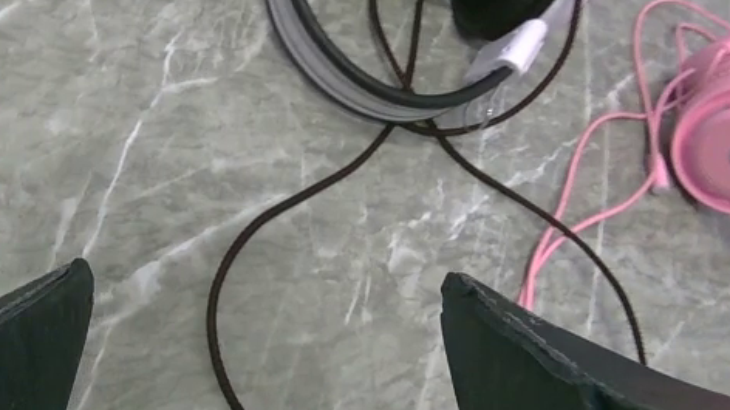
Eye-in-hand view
Prompt: To reach the pink headset from the image centre, should the gripper move away from or towards the image's left edge?
Response: away from

Prompt: If an object at the centre and the pink headset were listed from left to right, would the pink headset be listed before or after the centre object?
Response: after

